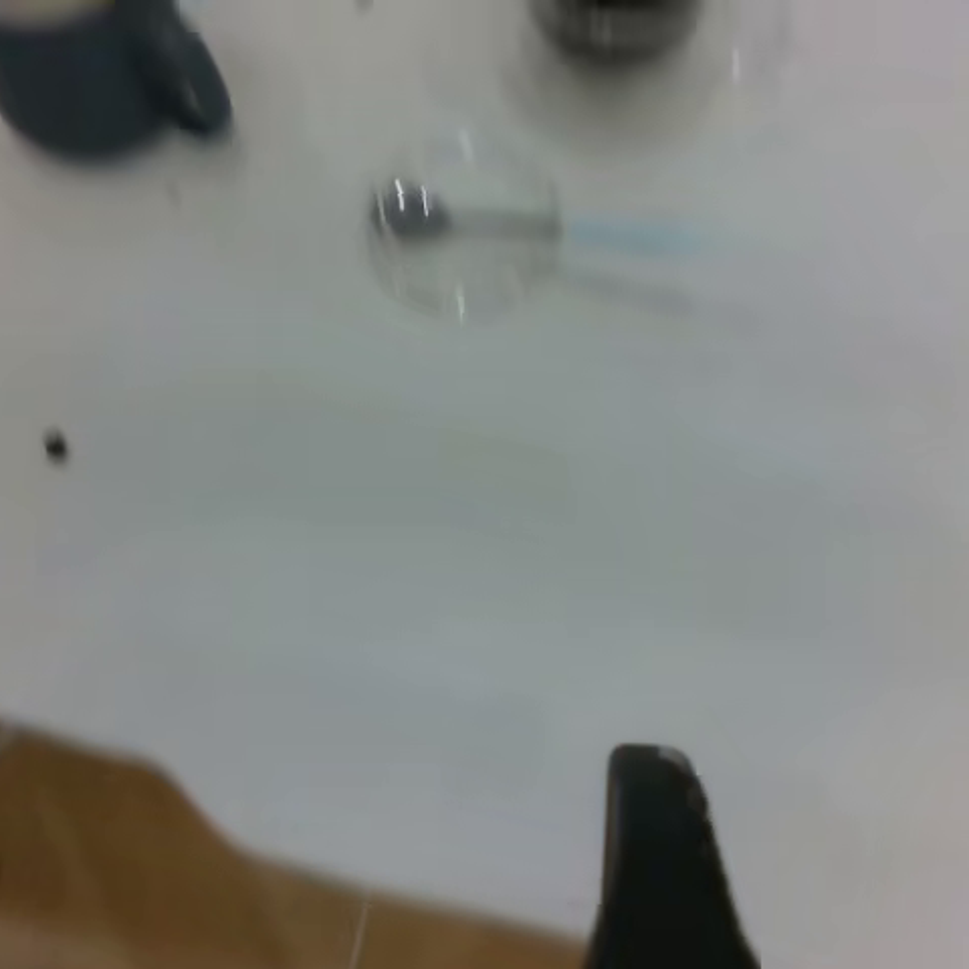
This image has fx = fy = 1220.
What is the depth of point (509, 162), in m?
0.555
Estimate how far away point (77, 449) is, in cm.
51.1
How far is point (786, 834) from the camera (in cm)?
44.0
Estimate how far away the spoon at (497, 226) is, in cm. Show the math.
True size ≈ 12.7 cm
Edges: (371, 205), (654, 254)
Size in the image = √((654 - 371)² + (254 - 205)²) = 287 px
Depth = focal length · true size / size in the image = 1220 · 12.7 / 287 = 54.0 cm
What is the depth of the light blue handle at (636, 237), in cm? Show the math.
True size ≈ 6.1 cm
Edges: (563, 235), (705, 240)
Size in the image = √((705 - 563)² + (240 - 235)²) = 142 px
Depth = focal length · true size / size in the image = 1220 · 6.1 / 142 = 52.4 cm
